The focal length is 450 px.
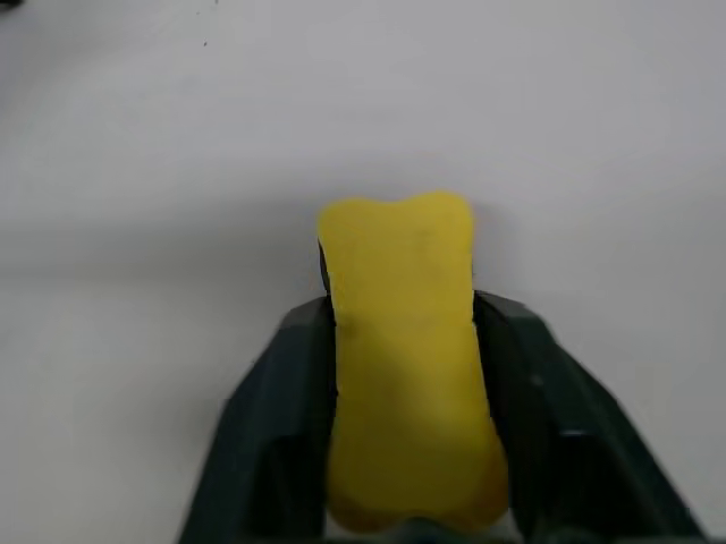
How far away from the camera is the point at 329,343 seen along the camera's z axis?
8.5 centimetres

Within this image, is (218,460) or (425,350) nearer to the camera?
(218,460)

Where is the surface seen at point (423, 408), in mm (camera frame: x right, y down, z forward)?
(12, 24, 79)

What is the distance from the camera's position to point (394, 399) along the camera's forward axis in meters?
0.080

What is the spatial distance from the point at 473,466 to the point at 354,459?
20mm

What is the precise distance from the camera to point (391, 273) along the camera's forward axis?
92 millimetres

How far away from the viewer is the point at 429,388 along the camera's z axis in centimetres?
8.0

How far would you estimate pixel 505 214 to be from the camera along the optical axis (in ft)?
0.391

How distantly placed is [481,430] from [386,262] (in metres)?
0.037

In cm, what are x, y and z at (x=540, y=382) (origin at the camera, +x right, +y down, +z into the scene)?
(2.7, 1.6, 6.5)

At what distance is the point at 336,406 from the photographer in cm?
8.0

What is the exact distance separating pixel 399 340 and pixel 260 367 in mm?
27

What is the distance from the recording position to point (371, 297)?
0.089 m

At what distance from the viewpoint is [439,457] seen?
75 mm

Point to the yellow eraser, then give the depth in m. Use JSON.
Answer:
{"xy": [406, 364], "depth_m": 0.083}

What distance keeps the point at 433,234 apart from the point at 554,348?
0.116 feet
